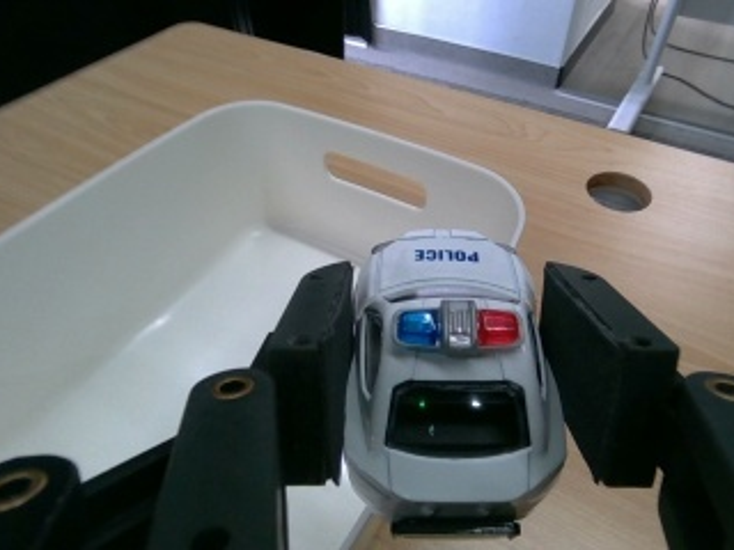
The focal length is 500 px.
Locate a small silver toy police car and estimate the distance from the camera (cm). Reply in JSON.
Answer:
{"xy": [448, 383], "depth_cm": 7.5}

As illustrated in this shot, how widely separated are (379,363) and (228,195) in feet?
0.889

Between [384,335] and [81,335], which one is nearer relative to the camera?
[384,335]

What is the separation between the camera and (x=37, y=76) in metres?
1.080

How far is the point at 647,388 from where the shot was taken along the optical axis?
0.068 metres

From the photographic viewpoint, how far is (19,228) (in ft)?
0.773

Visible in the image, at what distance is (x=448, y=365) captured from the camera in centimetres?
7.7

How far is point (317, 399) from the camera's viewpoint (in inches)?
2.83

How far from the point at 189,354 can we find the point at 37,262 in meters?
0.089

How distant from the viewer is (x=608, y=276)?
0.318 meters

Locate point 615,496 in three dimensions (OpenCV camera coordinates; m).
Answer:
(0.119, 0.106, 0.227)

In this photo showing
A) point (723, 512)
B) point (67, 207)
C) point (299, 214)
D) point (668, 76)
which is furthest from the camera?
point (668, 76)

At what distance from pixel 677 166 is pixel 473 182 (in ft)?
0.818

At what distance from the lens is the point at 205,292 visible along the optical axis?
0.324 metres

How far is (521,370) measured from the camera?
0.249 feet

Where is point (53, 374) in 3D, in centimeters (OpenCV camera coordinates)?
(-16.1, 5.2, 26.8)

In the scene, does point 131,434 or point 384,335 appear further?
point 131,434
